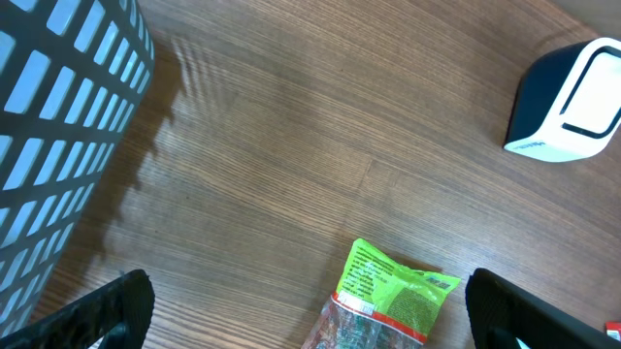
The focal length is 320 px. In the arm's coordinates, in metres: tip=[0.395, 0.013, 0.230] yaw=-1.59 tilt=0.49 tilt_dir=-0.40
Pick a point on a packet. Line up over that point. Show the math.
Packet: pixel (380, 309)
Going straight down, the gripper lands at: (265, 205)
Error right in the picture ≈ 0.121 m
Error up in the picture ≈ -0.111 m
Picture right, in the arm's axes = (cos(yaw), sin(yaw)) = (cos(-1.59), sin(-1.59)) = (-0.019, -1.000)
Picture up, in the arm's axes = (-sin(yaw), cos(yaw)) = (1.000, -0.019)
Move = error right × picture right + error up × picture up = 0.121 × (-0.019, -1.000) + (-0.111) × (1.000, -0.019) = (-0.113, -0.119) m
Target = tip + move = (0.395, 0.013) + (-0.113, -0.119) = (0.282, -0.106) m
Distance to move = √((-0.113)² + (-0.119)²) = 0.164 m
Lined up already (within 0.02 m)? 0.164 ≥ 0.02, so no
